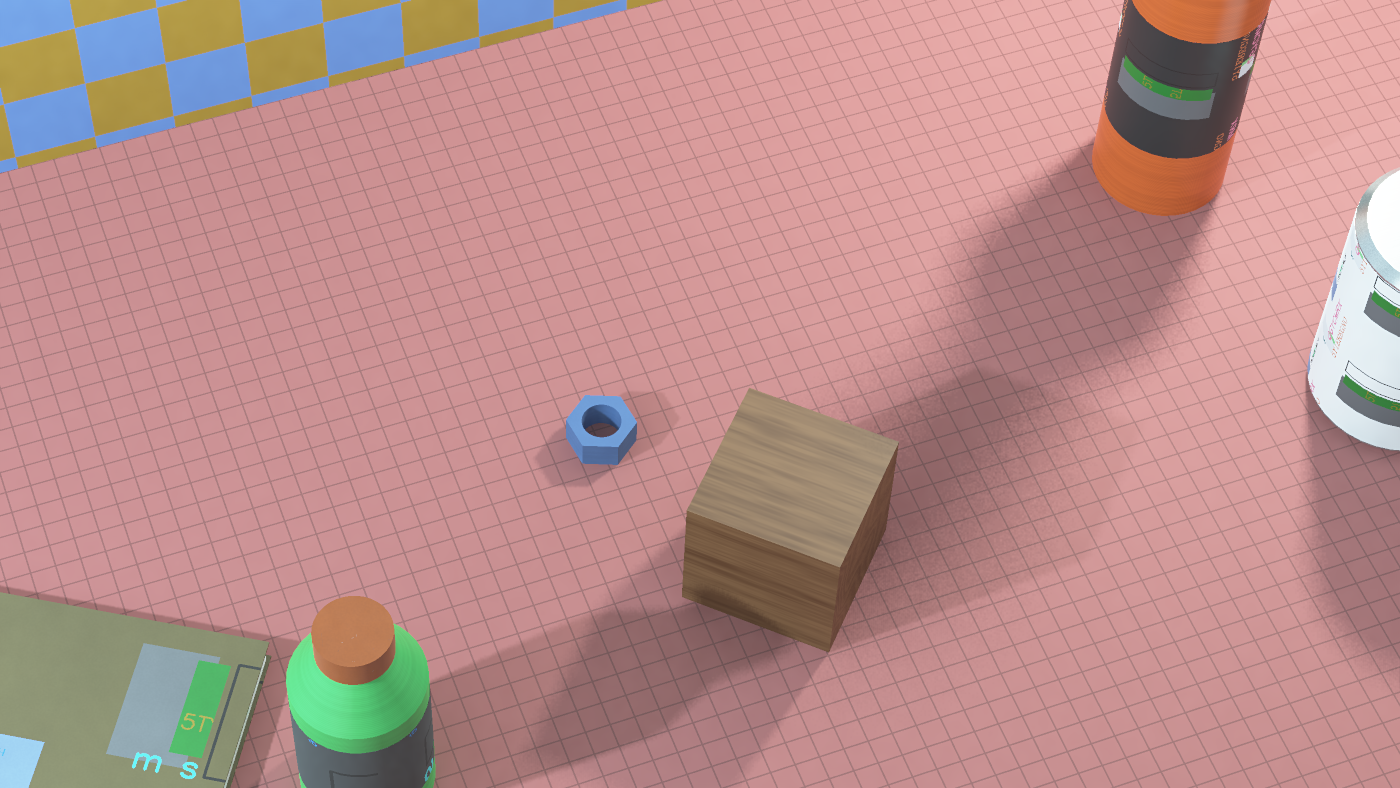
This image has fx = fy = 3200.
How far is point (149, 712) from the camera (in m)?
1.245
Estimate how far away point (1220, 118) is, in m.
1.371
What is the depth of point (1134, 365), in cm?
137.2
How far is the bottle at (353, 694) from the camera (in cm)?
118.0
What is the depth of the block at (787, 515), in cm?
131.5
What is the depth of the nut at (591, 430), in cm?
132.6
